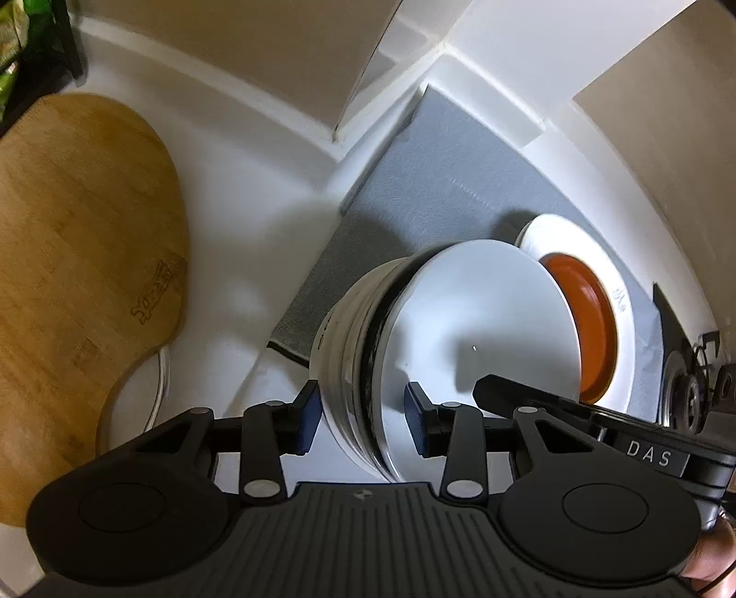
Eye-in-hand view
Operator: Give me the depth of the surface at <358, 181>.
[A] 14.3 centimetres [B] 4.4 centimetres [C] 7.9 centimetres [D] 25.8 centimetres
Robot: D
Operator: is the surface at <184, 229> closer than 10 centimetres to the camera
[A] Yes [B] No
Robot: B
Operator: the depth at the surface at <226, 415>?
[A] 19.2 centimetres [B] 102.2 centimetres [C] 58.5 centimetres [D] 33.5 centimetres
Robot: A
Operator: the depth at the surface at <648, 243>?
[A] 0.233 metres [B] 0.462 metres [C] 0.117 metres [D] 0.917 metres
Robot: B
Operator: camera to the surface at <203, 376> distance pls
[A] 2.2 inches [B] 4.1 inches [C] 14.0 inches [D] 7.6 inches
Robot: D
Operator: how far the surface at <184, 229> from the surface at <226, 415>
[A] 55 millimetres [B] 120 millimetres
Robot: B
